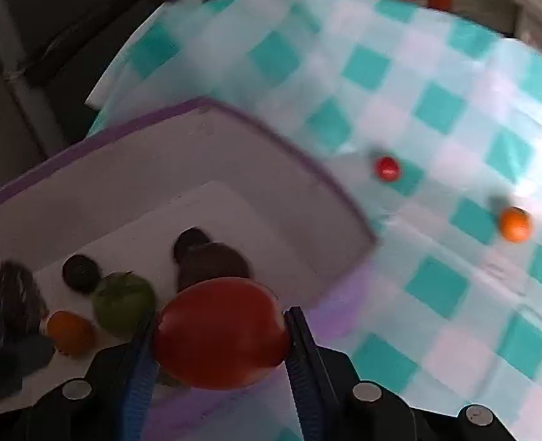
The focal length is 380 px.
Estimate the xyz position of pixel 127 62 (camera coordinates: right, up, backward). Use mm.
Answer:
(-145, 166, -355)

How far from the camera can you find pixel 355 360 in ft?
1.01

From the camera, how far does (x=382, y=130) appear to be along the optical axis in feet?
1.57

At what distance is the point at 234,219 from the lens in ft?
1.35

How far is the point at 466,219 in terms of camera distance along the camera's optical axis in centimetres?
40.4

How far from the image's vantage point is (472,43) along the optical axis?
1.332 ft

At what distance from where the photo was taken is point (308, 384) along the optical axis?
0.09 meters

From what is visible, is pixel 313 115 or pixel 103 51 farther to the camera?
pixel 103 51

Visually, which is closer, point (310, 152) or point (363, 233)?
point (363, 233)

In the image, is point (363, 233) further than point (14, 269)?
Yes

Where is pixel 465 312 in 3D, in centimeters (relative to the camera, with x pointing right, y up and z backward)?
(19.1, -8.7, -33.0)

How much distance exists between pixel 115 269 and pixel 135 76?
204 mm

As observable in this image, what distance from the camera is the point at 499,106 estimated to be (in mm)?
408

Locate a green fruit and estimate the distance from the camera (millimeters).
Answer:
(124, 301), 285 millimeters

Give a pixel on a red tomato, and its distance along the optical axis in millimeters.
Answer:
(221,330), 97 millimeters

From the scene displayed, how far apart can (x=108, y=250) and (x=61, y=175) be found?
0.10 meters

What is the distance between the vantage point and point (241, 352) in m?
0.10

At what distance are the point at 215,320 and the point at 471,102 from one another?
462 millimetres

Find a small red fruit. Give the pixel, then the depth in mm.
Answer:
[386, 167], 445 mm

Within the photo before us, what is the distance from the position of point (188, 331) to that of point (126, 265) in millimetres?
306

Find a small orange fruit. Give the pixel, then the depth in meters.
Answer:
(515,222), 0.366 meters
